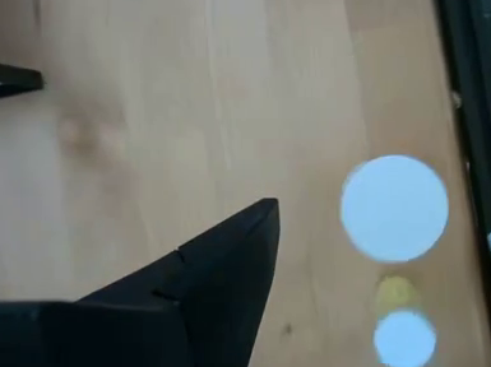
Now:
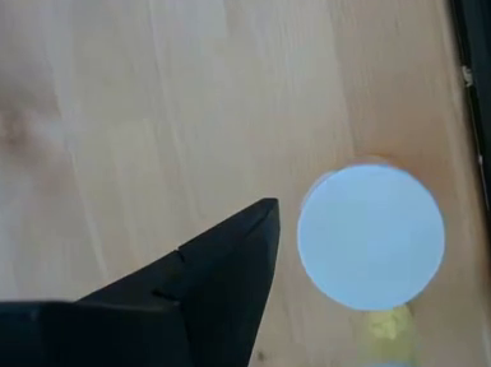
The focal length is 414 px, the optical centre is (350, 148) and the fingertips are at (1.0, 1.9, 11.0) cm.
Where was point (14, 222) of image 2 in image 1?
[79, 214]
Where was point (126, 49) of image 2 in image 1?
[187, 73]
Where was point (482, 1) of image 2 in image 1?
[468, 42]
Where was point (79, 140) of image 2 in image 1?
[143, 146]
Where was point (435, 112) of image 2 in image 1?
[433, 128]
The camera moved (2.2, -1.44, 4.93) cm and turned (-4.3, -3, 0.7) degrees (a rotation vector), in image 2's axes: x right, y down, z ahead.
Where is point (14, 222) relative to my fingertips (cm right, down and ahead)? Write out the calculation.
Match in image 1: (79, 214)
Lens distortion: small
Without the rotation = (79, 214) rotated by (4.3, 3, -0.7) degrees = (112, 184)
Parallax in x = 112 - 14 = 98 px
Pixels from centre = 112 - 350 = -238 px
Depth = (focal length * move right - pixels from centre * move ahead) / parallax = (414 * 2.2 - (-238) * 4.93) / 98 = (910.8 - (-1173.34)) / 98 = 2084.14 / 98 = 21.3 cm
Right of the camera ≈ -17.5 cm
Down from the camera ≈ 3.9 cm
Offset = (right, down, depth) - fingertips = (-17.5, 3.9, 21.3) - (1.0, 1.9, 11.0) = (-18.5, 2.0, 10.3) cm
Would closing now pinch that exact spot? no
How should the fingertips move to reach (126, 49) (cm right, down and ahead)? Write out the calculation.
Match in image 1: (187, 73)
Lens distortion: small
Without the rotation = (187, 73) rotated by (4.3, 3, -0.7) degrees = (208, 44)
Parallax in x = 208 - 126 = 82 px
Pixels from centre = 208 - 350 = -142 px
Depth = (focal length * move right - pixels from centre * move ahead) / parallax = (414 * 2.2 - (-142) * 4.93) / 82 = (910.8 - (-700.06)) / 82 = 1610.86 / 82 = 19.6 cm
Right of the camera = (x - centre x) * depth / focal length = (126 - 350) * 19.6 / 414 = -10.6 cm
Down from the camera = (y - centre y) * depth / focal length = (49 - 148) * 19.6 / 414 = -4.7 cm
Offset = (right, down, depth) - fingertips = (-10.6, -4.7, 19.6) - (1.0, 1.9, 11.0) = (-11.6, -6.6, 8.6) cm
Would closing now pinch that exact spot? no
